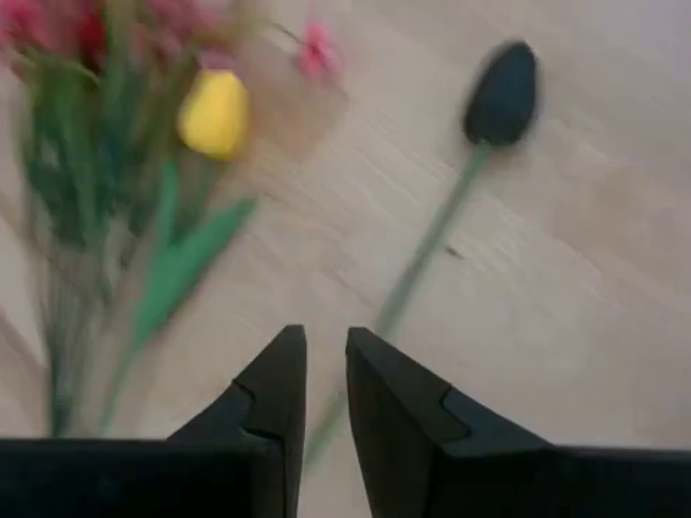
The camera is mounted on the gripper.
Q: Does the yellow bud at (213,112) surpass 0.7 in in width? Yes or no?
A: yes
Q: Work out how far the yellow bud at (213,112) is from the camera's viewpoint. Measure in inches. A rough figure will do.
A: 10
